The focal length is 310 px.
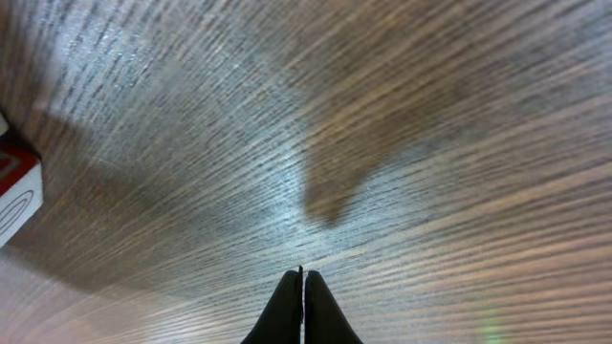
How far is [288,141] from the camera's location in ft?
0.24

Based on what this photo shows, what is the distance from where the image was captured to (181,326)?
0.20 m

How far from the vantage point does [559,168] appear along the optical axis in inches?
2.56

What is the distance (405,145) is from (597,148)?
0.118 feet

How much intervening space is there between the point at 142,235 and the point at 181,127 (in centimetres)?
6.7

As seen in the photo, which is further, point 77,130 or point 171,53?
point 77,130

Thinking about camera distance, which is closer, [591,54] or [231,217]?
[591,54]

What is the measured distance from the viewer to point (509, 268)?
94 mm

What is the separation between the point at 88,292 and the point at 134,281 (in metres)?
0.06

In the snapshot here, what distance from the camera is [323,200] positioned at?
0.09 m

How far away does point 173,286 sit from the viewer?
0.15 metres

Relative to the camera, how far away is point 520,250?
0.09 metres

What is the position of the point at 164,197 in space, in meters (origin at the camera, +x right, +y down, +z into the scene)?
(-0.045, 0.008, 0.100)

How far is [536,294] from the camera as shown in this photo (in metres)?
0.10

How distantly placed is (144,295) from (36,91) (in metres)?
0.13

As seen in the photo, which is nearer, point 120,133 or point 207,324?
point 120,133

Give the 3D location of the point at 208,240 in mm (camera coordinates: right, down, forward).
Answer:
(-35, 26, 114)

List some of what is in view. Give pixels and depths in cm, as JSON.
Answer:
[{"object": "red-marked cube", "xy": [14, 195], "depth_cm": 9.4}]
